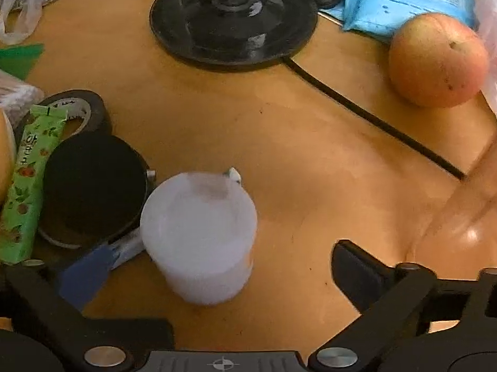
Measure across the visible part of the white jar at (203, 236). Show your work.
Real size ≈ 5.2 cm
Endpoints: (154, 262), (256, 209)
Size in the image = √((256 − 154)² + (262 − 209)²) = 115 px
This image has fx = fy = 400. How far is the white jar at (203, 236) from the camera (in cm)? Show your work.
Distance = focal length × real size ÷ size in the image = 400 × 5.2 ÷ 115 = 18.1 cm
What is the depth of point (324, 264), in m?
0.225
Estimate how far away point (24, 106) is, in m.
0.287
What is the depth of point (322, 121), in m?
0.284
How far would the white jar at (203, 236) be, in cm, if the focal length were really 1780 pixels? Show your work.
Distance = focal length × real size ÷ size in the image = 1780 × 5.2 ÷ 115 = 80.5 cm
